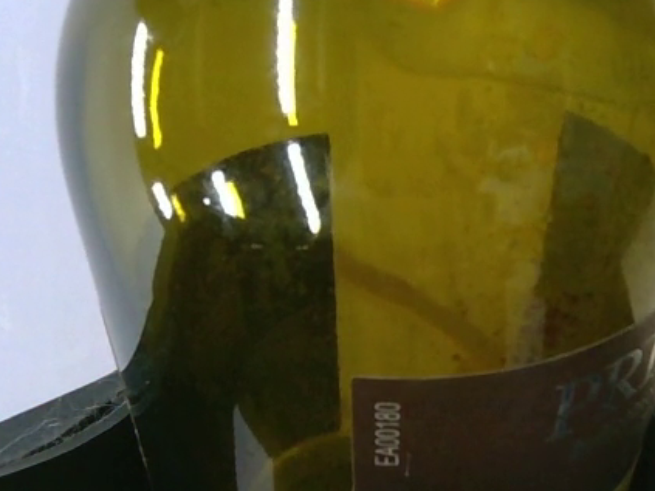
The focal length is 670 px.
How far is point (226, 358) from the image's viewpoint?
6.5 centimetres

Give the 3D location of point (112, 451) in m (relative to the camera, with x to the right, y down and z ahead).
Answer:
(-0.029, 0.028, 0.098)

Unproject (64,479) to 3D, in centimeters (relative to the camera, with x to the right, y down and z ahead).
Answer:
(-3.1, 2.8, 8.7)

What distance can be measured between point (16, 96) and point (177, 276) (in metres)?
0.549

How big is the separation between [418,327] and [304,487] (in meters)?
0.021

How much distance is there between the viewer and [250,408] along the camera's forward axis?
2.56 inches

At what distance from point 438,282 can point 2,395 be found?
57.0cm

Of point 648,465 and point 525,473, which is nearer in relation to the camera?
point 525,473

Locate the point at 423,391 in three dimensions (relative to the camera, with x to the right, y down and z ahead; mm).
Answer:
(8, 12, 56)

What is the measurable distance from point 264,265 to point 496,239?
2.0cm

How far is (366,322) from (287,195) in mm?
13

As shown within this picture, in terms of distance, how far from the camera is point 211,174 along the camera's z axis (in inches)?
2.39

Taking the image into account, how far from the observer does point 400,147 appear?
0.182 feet

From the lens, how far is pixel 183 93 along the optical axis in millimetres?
62

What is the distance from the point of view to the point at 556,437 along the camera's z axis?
0.199ft

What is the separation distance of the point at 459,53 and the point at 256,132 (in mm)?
19

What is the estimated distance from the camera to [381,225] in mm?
56

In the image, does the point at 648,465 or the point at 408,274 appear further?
the point at 648,465

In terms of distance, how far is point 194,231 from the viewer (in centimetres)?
6.2

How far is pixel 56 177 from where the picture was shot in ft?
1.846

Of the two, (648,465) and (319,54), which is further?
(648,465)
